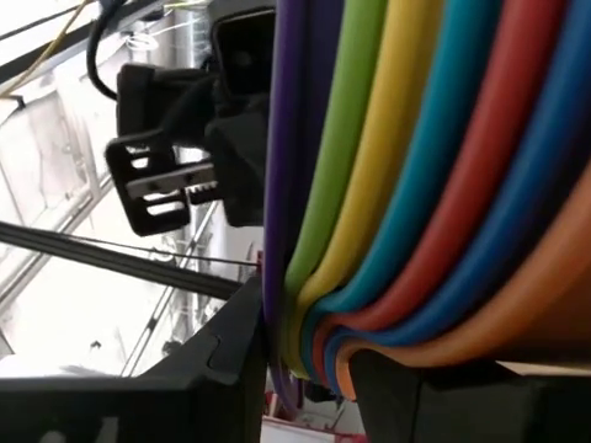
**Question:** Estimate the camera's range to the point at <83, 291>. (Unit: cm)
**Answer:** About 354.0 centimeters

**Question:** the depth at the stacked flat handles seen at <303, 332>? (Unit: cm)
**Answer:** About 8.7 centimeters

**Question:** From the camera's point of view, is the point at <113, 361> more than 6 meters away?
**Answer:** No

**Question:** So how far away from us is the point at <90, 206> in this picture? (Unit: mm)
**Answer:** About 3165 millimeters

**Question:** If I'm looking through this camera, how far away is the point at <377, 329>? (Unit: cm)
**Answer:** About 7.2 centimeters

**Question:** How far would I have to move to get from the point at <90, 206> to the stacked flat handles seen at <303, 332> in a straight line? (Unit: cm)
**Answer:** About 351.4 centimeters

